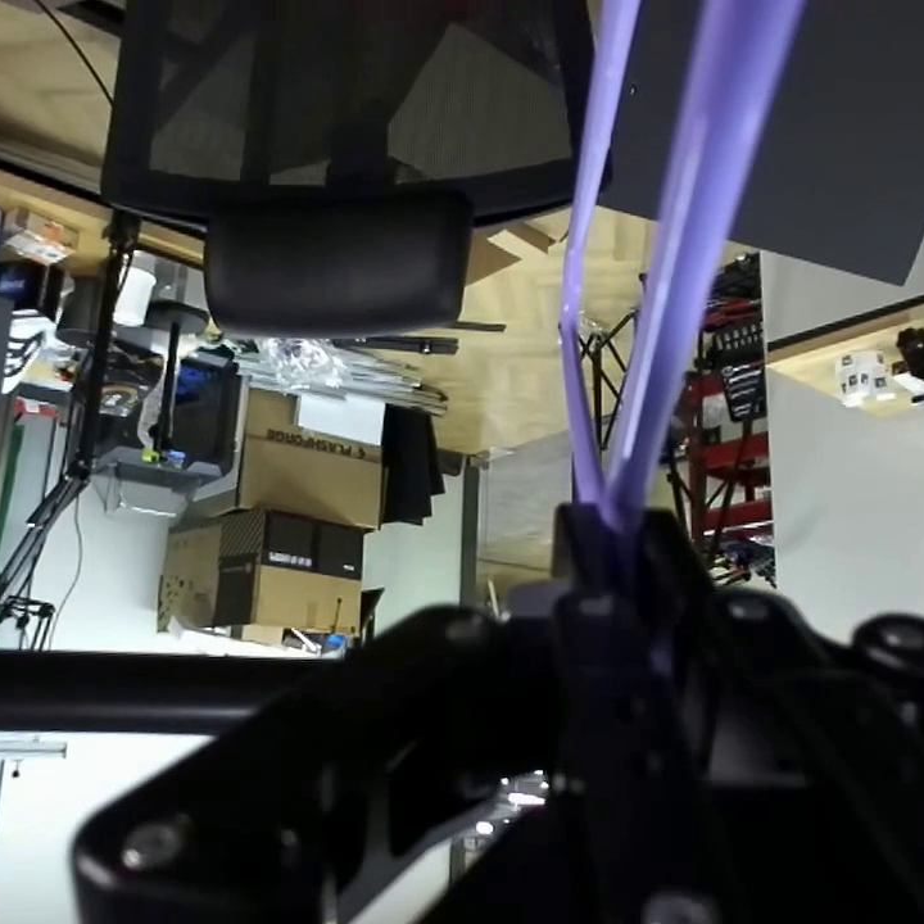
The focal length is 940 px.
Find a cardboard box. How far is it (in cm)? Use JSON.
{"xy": [266, 566], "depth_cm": 365.5}
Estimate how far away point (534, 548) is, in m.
4.866
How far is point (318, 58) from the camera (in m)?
0.989
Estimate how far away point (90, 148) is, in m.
2.555
